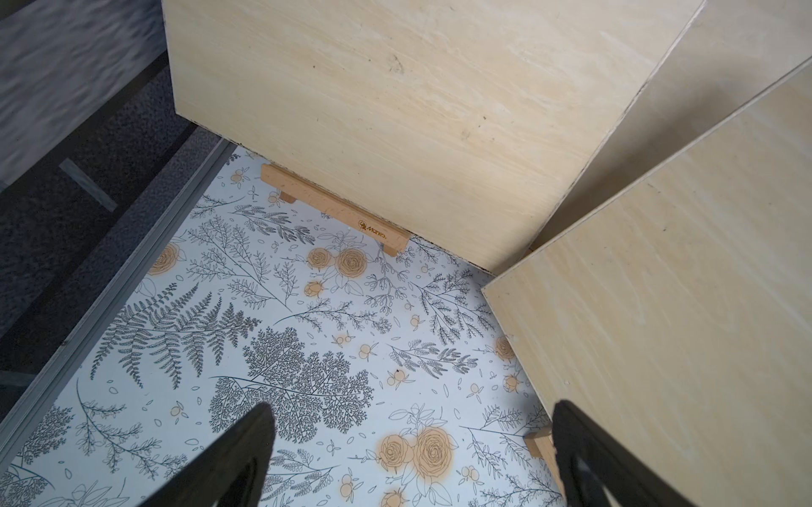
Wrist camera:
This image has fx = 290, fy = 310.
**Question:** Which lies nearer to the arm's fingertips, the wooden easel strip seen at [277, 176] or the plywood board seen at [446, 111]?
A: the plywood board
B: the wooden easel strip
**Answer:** A: the plywood board

